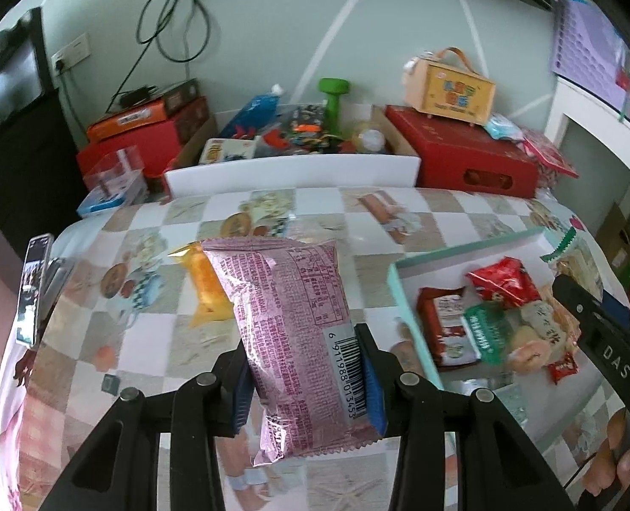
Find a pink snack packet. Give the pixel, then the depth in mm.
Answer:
[280, 312], 89 mm

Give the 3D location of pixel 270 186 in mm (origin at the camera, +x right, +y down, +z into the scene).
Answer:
(-67, -105, 384)

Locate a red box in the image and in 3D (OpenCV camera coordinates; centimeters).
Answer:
(467, 150), at (29.3, -20.1, 41.0)

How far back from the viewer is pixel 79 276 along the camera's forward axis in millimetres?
234

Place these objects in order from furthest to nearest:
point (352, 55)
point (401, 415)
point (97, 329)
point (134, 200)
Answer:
1. point (352, 55)
2. point (134, 200)
3. point (97, 329)
4. point (401, 415)

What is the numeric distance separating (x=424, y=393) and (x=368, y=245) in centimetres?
23.4

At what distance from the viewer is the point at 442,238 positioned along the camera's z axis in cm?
30.1

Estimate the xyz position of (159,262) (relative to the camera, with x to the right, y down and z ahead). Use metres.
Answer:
(-0.185, 0.007, 0.273)

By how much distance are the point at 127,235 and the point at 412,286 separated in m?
0.37

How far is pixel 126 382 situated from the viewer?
177 millimetres

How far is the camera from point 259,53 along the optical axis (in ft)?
1.53

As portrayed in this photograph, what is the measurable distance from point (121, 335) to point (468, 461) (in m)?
0.29

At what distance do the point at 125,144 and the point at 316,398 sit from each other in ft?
1.94

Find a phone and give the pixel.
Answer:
(34, 286)

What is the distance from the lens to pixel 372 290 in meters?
0.26

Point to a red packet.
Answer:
(503,284)

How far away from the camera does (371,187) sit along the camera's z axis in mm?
367

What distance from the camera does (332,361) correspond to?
0.09 metres

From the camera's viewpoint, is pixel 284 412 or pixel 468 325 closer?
pixel 284 412

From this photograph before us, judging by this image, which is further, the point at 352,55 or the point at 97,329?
the point at 352,55

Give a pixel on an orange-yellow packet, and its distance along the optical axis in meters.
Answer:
[208, 286], 0.207 meters

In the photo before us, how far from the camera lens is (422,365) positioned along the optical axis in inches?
7.88
